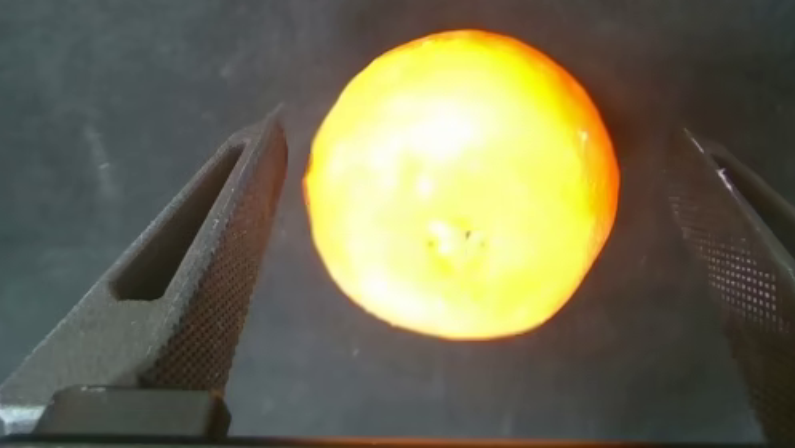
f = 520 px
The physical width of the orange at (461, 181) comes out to 7 cm.
